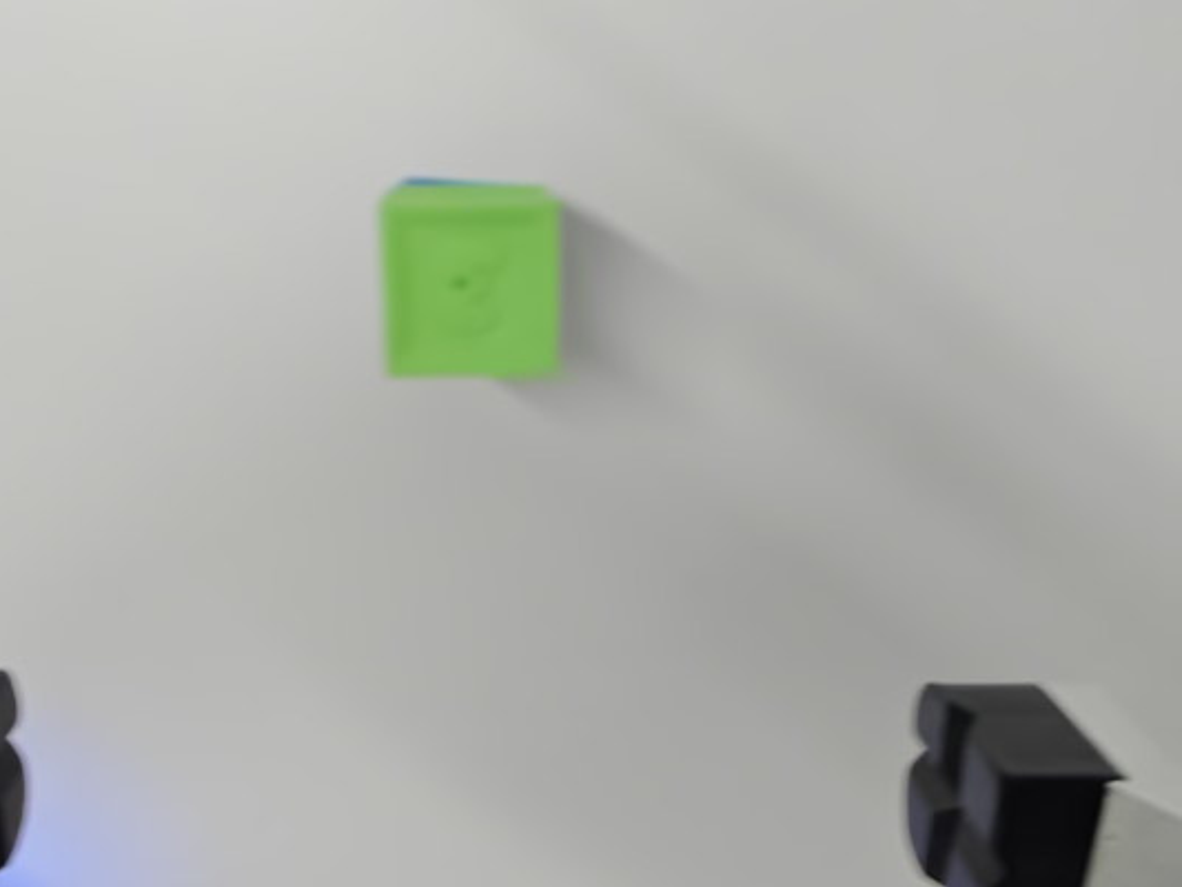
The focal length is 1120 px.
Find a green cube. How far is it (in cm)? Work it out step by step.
Pixel: (469, 251)
Endpoints: (386, 281), (557, 281)
Span in the image = 557 - 386 = 171 px
Actual span ≈ 5.2 cm
Depth = focal length × actual span / span in the image = 1120 × 5.2 / 171 = 34.1 cm
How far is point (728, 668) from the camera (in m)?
0.49
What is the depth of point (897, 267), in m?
0.44
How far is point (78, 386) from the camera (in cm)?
45.5
